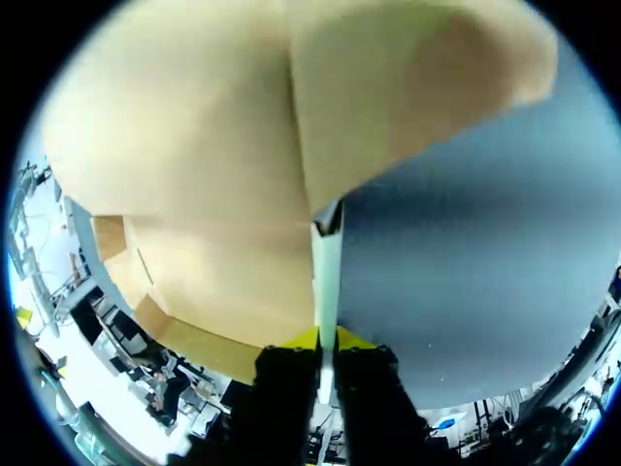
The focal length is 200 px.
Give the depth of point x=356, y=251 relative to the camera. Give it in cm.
10.8
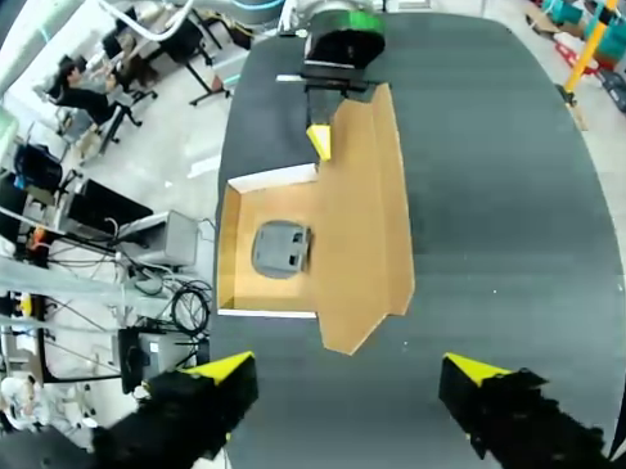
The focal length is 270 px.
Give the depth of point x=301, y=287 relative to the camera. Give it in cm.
36.2
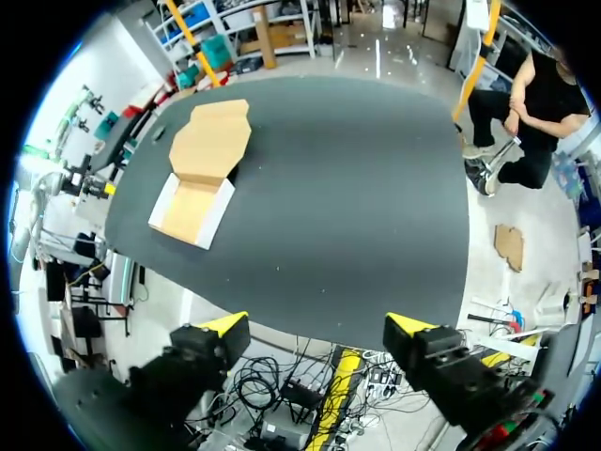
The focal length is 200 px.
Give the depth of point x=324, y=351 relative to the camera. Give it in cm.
92.3
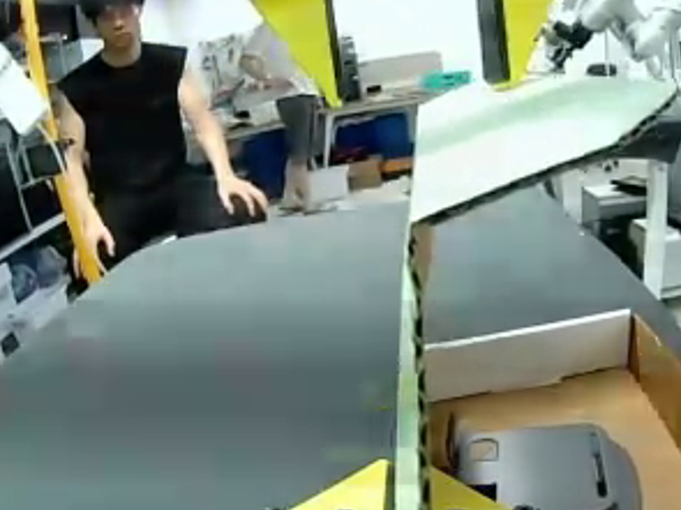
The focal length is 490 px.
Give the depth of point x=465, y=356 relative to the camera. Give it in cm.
26.5
